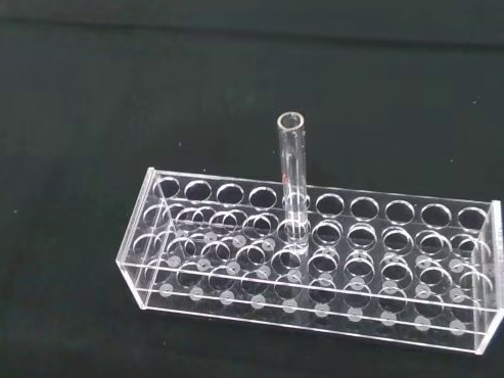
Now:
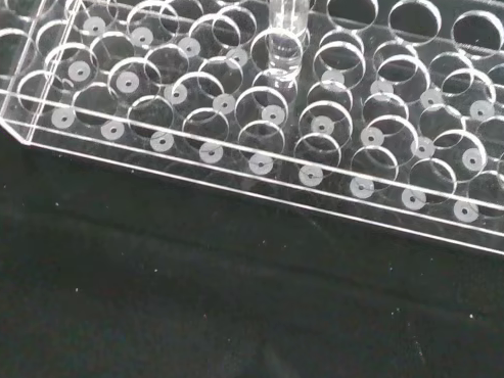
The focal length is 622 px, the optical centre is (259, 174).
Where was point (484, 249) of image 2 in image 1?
[438, 348]
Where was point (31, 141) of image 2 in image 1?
[147, 305]
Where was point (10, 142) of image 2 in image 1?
[134, 308]
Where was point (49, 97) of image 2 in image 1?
[157, 277]
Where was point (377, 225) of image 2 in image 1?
[367, 337]
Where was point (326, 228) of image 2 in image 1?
[335, 343]
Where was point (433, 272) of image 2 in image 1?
[408, 365]
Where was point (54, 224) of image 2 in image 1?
[163, 355]
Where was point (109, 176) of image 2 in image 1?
[195, 322]
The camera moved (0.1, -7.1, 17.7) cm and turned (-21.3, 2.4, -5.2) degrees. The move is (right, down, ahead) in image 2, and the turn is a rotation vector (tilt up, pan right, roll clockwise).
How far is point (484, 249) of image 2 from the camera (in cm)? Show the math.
Match in image 1: (438, 348)
Lens distortion: small
Without the rotation = (438, 348) rotated by (21.3, -2.4, 5.2) degrees = (399, 126)
Shift in y = 126 − 249 = -123 px
Pixels from centre = 126 − 174 = -48 px
Depth = (focal length × move down − pixels from centre × move ahead) ÷ shift = (622 × (-7.1) − (-48) × 17.7) ÷ (-123) = (-4416.2 − (-849.6)) ÷ (-123) = -3566.6 ÷ (-123) = 29.0 cm
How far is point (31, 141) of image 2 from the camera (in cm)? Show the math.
Match in image 1: (147, 305)
Lens distortion: small
Without the rotation = (147, 305) rotated by (21.3, -2.4, 5.2) degrees = (119, 59)
Shift in x = 119 − 31 = 88 px
Pixels from centre = 119 − 259 = -140 px
Depth = (focal length × move right − pixels from centre × move ahead) ÷ shift = (622 × 0.1 − (-140) × 17.7) ÷ 88 = (62.2 − (-2478)) ÷ 88 = 2540.2 ÷ 88 = 28.9 cm
